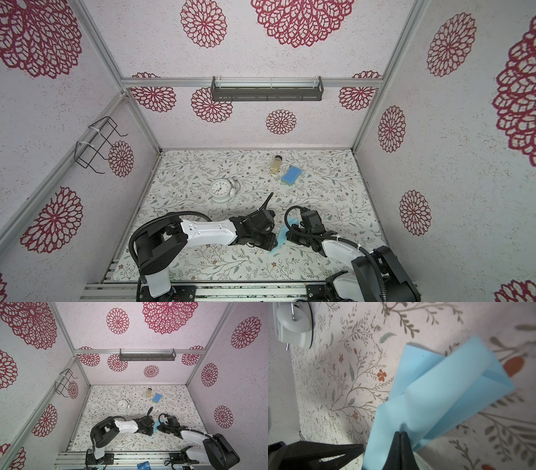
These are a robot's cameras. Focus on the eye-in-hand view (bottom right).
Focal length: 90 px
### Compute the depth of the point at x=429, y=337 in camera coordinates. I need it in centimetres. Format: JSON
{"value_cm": 7.5}

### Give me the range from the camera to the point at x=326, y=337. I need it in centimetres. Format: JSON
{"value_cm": 19.5}

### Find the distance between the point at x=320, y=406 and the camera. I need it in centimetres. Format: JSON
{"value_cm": 25.8}

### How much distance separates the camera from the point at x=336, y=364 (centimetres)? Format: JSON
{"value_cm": 17.7}

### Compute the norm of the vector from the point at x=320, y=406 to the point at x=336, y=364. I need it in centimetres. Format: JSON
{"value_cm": 16.0}

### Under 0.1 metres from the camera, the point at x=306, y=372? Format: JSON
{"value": false}

